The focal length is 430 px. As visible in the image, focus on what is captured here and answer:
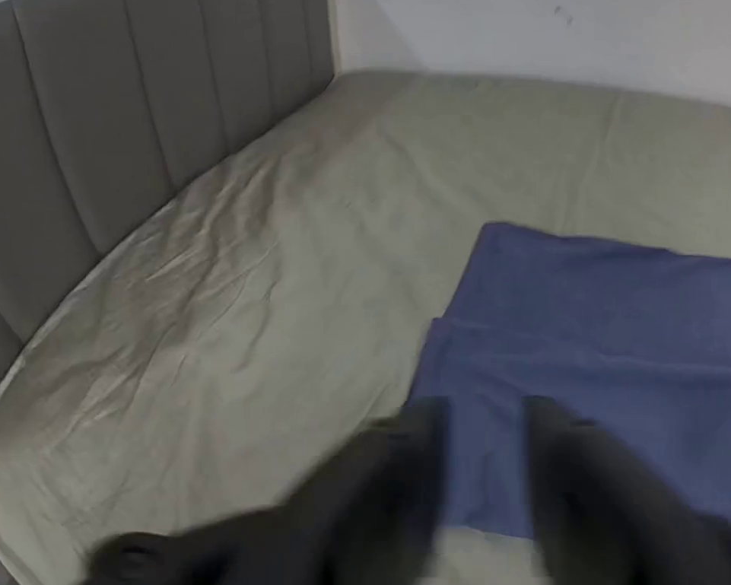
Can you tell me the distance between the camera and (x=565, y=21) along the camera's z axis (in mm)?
787

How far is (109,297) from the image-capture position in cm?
47.2

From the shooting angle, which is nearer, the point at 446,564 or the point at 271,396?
the point at 446,564

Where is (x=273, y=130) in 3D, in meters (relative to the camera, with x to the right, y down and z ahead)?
(-0.186, -0.296, 0.780)

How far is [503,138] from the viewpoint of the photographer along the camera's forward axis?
646mm

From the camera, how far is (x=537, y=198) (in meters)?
0.508

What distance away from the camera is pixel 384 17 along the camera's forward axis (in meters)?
0.950

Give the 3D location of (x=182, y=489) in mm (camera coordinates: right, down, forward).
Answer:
(-147, 153, 303)

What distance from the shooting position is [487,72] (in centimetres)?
95.7

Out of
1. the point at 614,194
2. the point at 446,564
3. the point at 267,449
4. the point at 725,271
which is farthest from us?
the point at 614,194

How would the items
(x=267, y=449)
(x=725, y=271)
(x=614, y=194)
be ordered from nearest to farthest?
(x=267, y=449) < (x=725, y=271) < (x=614, y=194)

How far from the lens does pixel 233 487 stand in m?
0.302

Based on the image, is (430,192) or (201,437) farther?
(430,192)

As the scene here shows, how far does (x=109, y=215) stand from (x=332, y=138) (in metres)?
0.383

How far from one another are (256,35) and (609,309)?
2.478ft

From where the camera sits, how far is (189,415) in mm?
350

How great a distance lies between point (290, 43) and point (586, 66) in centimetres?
70.4

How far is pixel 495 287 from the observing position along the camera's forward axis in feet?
1.338

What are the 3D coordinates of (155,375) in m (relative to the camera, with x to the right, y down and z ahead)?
(-0.200, 0.083, 0.385)

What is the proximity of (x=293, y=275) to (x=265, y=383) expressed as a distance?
0.440ft

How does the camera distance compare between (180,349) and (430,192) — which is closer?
(180,349)

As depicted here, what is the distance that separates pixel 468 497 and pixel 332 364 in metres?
0.158

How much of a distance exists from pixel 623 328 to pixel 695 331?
2.92 inches
